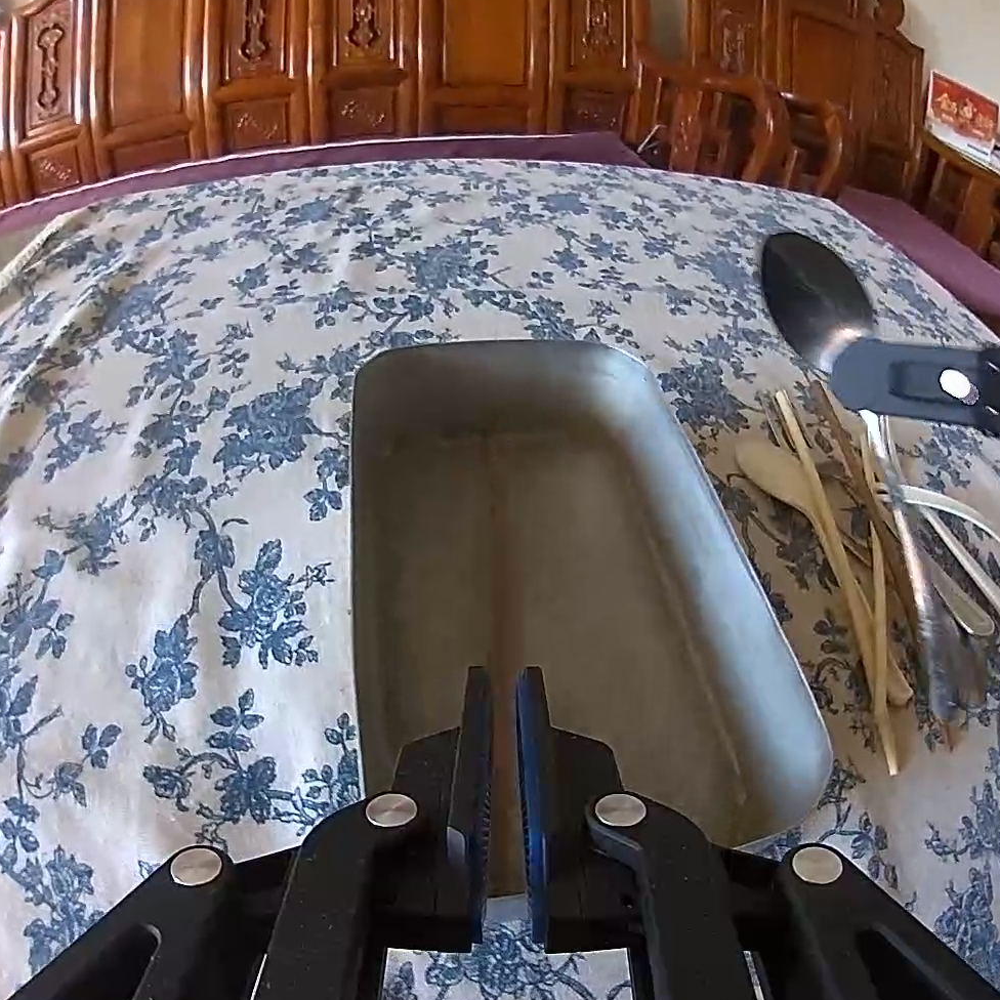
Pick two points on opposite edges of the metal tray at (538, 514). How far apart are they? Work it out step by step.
True size ≈ 13.5 cm
Opposite edges: (353, 642), (746, 557)
Apparent size = √((746 - 353)² + (642 - 557)²) = 402 px
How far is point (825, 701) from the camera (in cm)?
21.6
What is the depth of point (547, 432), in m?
0.296
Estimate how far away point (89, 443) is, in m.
0.282
